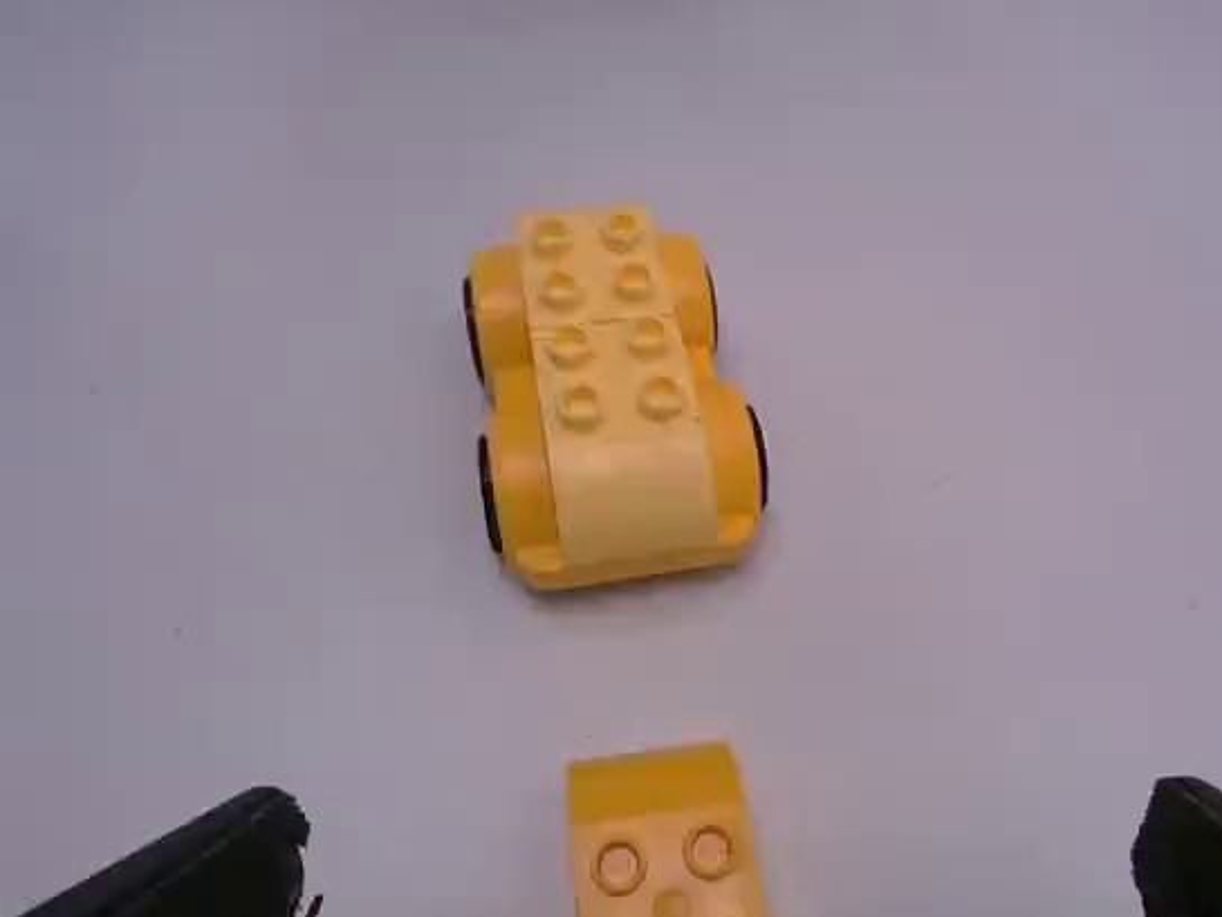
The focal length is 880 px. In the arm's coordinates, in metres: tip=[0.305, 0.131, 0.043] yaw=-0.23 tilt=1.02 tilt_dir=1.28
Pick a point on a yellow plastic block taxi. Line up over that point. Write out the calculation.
Yellow plastic block taxi: pixel (619, 456)
Spot straight below the gripper: (695, 911)
Offset right in the picture ≈ -0.016 m
Offset up in the picture ≈ 0.081 m
Picture right, in the arm's axes = (cos(yaw), sin(yaw)) = (cos(-0.23), sin(-0.23)) = (0.974, -0.228)
Picture up, in the arm's axes = (-sin(yaw), cos(yaw)) = (0.228, 0.974)
Move = offset right · picture right + offset up · picture up = -0.016 · (0.974, -0.228) + 0.081 · (0.228, 0.974) = (0.003, 0.083) m
Target = tip + move = (0.305, 0.131) + (0.003, 0.083) = (0.308, 0.214) m
Length of the move = √(0.003² + 0.083²) = 0.083 m
Lined up before moving (within 0.02 m)? 0.083 ≥ 0.02, so no
